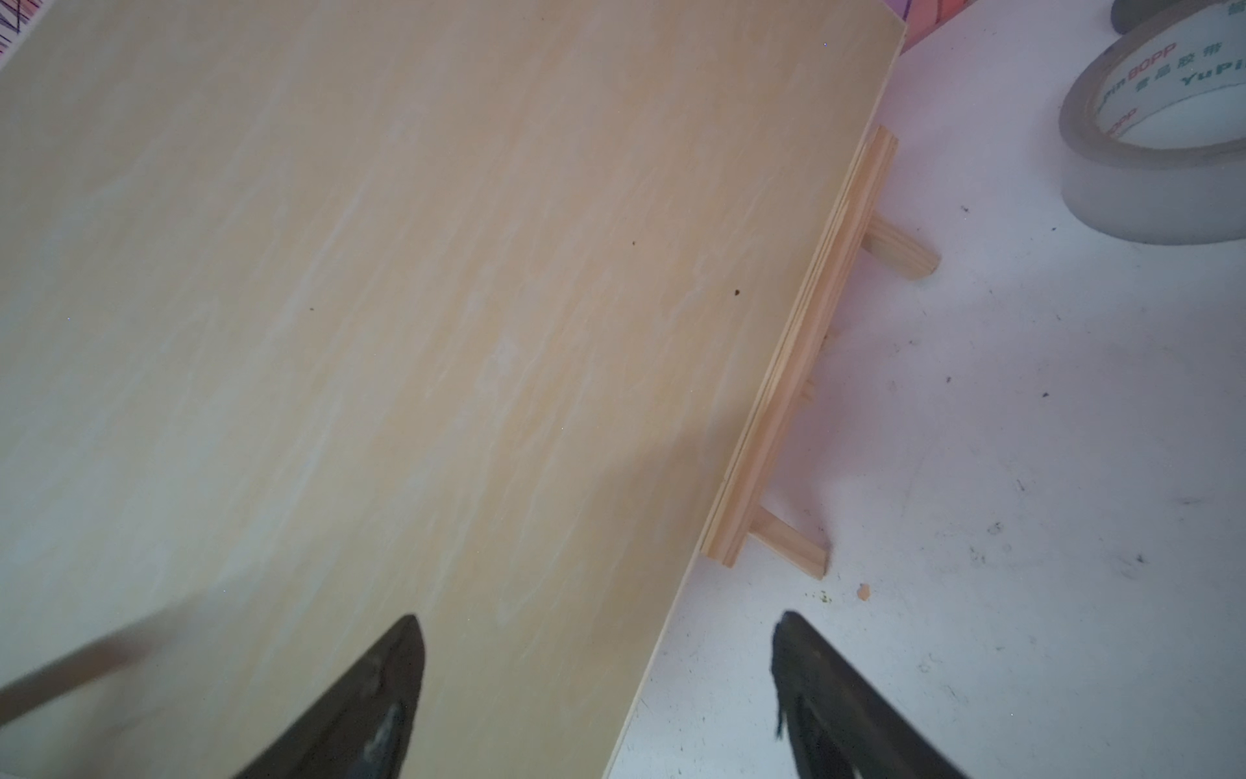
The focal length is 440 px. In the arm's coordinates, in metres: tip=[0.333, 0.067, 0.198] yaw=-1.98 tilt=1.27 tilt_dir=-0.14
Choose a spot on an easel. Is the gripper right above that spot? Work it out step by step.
Easel: at (724, 542)
Where the gripper would land: (859, 720)
Gap right in the image ~ -0.013 m
Gap up in the image ~ 0.055 m
Image right, in the arm's axes = (cos(yaw), sin(yaw)) = (cos(-1.98), sin(-1.98)) = (-0.398, -0.917)
Image up, in the arm's axes = (-sin(yaw), cos(yaw)) = (0.917, -0.398)
Move = gap right * image right + gap up * image up = -0.013 * (-0.398, -0.917) + 0.055 * (0.917, -0.398) = (0.056, -0.010) m
New position = tip + move = (0.333, 0.067) + (0.056, -0.010) = (0.389, 0.057) m
Distance to move = sqrt(0.056**2 + (-0.010)**2) = 0.057 m
Lined up (within 0.02 m)? 0.057 >= 0.02, so no
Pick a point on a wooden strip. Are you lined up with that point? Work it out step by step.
Wooden strip: at (776, 533)
Where the gripper would land: (859, 720)
Gap right in the image ~ -0.008 m
Gap up in the image ~ 0.076 m
Image right, in the arm's axes = (cos(yaw), sin(yaw)) = (cos(-1.98), sin(-1.98)) = (-0.398, -0.917)
Image up, in the arm's axes = (-sin(yaw), cos(yaw)) = (0.917, -0.398)
Move = gap right * image right + gap up * image up = -0.008 * (-0.398, -0.917) + 0.076 * (0.917, -0.398) = (0.073, -0.023) m
New position = tip + move = (0.333, 0.067) + (0.073, -0.023) = (0.406, 0.044) m
Distance to move = sqrt(0.073**2 + (-0.023)**2) = 0.077 m
Lined up (within 0.02 m)? 0.077 >= 0.02, so no
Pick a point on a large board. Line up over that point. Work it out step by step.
Large board: at (404, 263)
Where the gripper would land: (859, 720)
Gap right in the image ~ -0.054 m
Gap up in the image ~ 0.118 m
Image right, in the arm's axes = (cos(yaw), sin(yaw)) = (cos(-1.98), sin(-1.98)) = (-0.398, -0.917)
Image up, in the arm's axes = (-sin(yaw), cos(yaw)) = (0.917, -0.398)
Move = gap right * image right + gap up * image up = -0.054 * (-0.398, -0.917) + 0.118 * (0.917, -0.398) = (0.130, 0.003) m
New position = tip + move = (0.333, 0.067) + (0.130, 0.003) = (0.463, 0.070) m
Distance to move = sqrt(0.130**2 + 0.003**2) = 0.130 m
Lined up already (within 0.02 m)? 0.130 >= 0.02, so no
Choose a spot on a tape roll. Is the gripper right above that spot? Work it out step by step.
Tape roll: at (1113, 174)
Where the gripper would land: (859, 720)
Gap right in the image ~ 0.185 m
Gap up in the image ~ 0.176 m
Image right, in the arm's axes = (cos(yaw), sin(yaw)) = (cos(-1.98), sin(-1.98)) = (-0.398, -0.917)
Image up, in the arm's axes = (-sin(yaw), cos(yaw)) = (0.917, -0.398)
Move = gap right * image right + gap up * image up = 0.185 * (-0.398, -0.917) + 0.176 * (0.917, -0.398) = (0.088, -0.240) m
New position = tip + move = (0.333, 0.067) + (0.088, -0.240) = (0.421, -0.173) m
Distance to move = sqrt(0.088**2 + (-0.240)**2) = 0.256 m
Lined up (within 0.02 m)? 0.256 >= 0.02, so no
